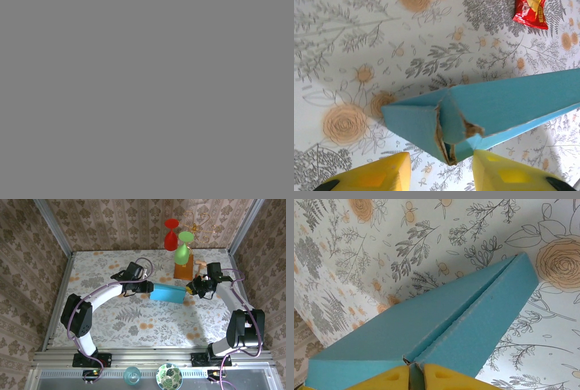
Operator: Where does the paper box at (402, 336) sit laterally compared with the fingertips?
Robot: Roughly 8 millimeters left.
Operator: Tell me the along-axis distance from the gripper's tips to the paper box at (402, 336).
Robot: Approx. 36 millimeters.
